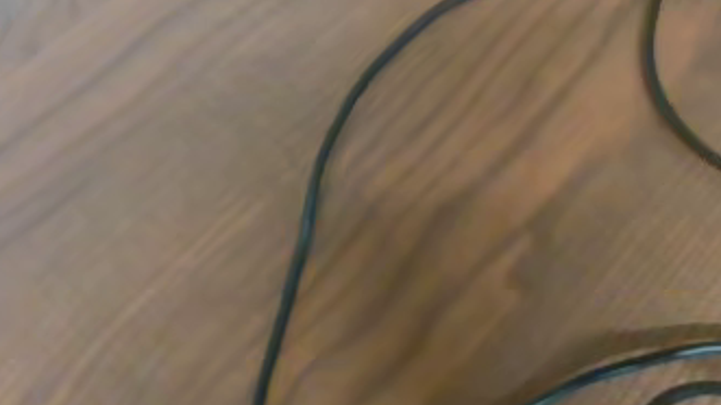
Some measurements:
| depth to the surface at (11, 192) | 0.364m. |
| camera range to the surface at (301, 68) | 0.352m. |
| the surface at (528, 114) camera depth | 0.301m. |
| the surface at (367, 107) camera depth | 0.329m. |
